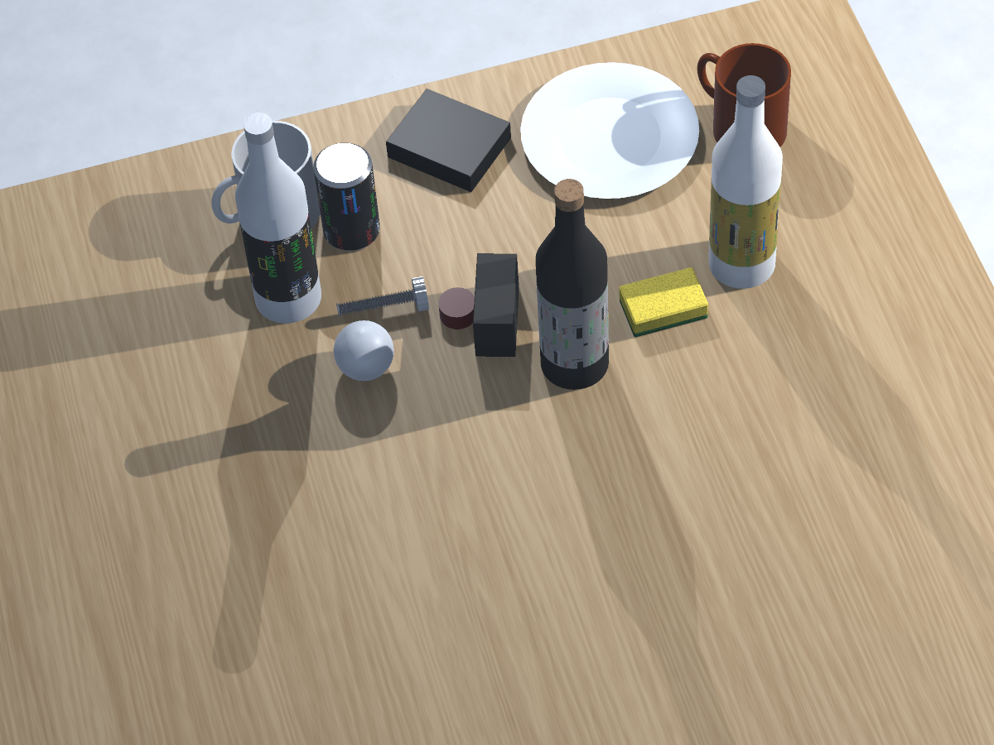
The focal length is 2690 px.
sensor-to-box near (x=448, y=140) distance: 3.1 m
camera range to the ball near (x=364, y=350): 2.9 m
pixel (x=390, y=348) distance from lens: 3.0 m
the sponge near (x=663, y=302) camera distance: 3.0 m
the bottle near (x=276, y=229) distance from lens: 2.9 m
pixel (x=606, y=294) distance from viewpoint: 2.9 m
